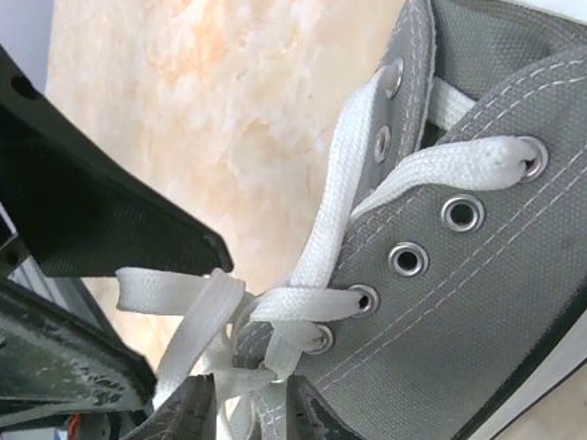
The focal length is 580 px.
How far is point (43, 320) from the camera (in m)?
0.131
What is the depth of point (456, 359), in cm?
13.9
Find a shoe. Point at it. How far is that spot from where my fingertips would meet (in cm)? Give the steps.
Where the fingertips would meet: at (246, 388), depth ≈ 14.9 cm
Shoe: at (559, 127), depth ≈ 11.2 cm
Forward = object depth - fingertip depth = 11.2 - 14.9 = -3.7 cm
Right of the fingertips ≈ 6.2 cm
Down from the fingertips ≈ -5.6 cm
Straight-line distance = √(forward² + right² + down²) = √((-3.7)² + 6.2² + (-5.6)²) = 9.1 cm
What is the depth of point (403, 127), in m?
0.135
